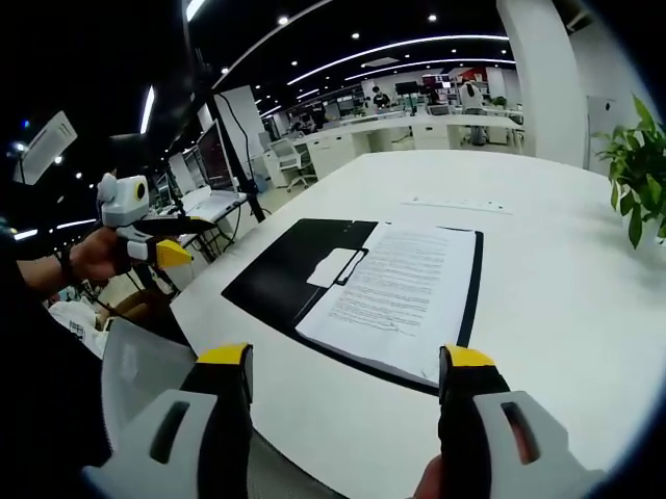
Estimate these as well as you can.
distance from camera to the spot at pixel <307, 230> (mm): 577
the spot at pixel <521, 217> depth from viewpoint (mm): 371
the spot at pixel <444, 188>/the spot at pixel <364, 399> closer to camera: spot at pixel <364, 399>
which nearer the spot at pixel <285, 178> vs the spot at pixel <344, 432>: spot at pixel <344, 432>
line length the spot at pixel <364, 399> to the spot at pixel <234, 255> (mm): 536
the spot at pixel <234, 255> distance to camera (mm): 593
